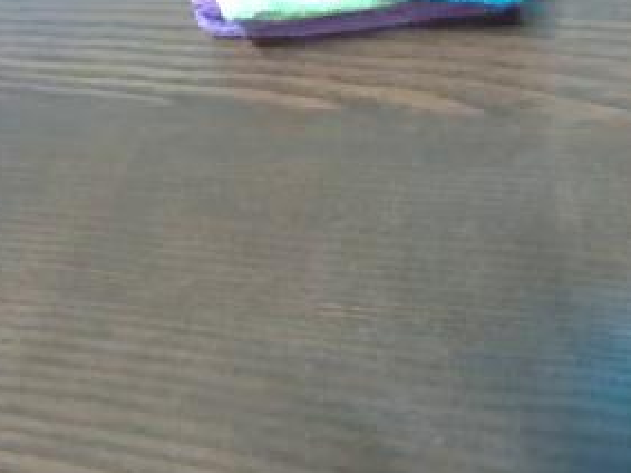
### depth of the purple cloth at 382,18
[cm] Roughly is fine. Write numbers in words.
thirty-three centimetres

### is the surface at 500,309 nearer to camera compared to the surface at 431,108
yes

### distance camera the surface at 534,364
[cm] Roughly is fine. Write numbers in words.
twenty-two centimetres

### Which has the larger distance to the camera, the surface at 418,210 or the surface at 542,3?
the surface at 542,3

### Distance of the surface at 199,358 from the lens? [cm] Roughly is fine. Write numbers in words.
twenty-five centimetres

### From the camera, how far is the surface at 413,409? [cm] Roughly is fine. Write numbers in words.
twenty-two centimetres

